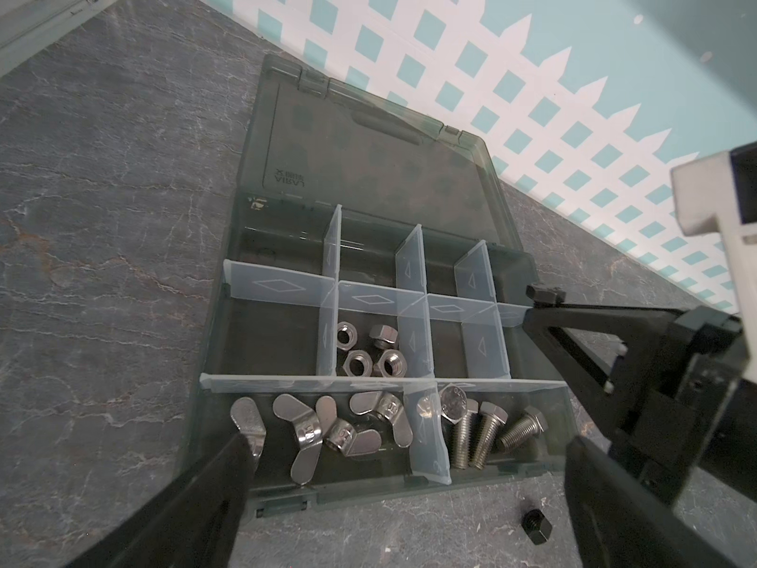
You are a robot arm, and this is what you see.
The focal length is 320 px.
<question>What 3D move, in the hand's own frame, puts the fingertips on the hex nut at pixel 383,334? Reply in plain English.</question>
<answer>In the end effector's own frame, reaching the hex nut at pixel 383,334 takes a move of 14 mm left, 70 mm down and 151 mm forward.</answer>
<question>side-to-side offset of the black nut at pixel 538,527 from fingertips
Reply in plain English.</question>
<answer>For the black nut at pixel 538,527: 112 mm right.</answer>
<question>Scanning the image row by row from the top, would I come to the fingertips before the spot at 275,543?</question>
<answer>Yes.</answer>
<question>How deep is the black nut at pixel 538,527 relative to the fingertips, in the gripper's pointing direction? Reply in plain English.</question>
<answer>83 mm along the approach axis.</answer>
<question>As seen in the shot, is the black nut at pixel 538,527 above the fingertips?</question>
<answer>No.</answer>
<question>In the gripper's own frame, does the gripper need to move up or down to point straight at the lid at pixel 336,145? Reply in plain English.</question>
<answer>In the tool frame, the vertical direction toward the lid at pixel 336,145 is up.</answer>
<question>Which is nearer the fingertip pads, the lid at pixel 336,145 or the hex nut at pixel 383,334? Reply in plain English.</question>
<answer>Closer one's the hex nut.</answer>
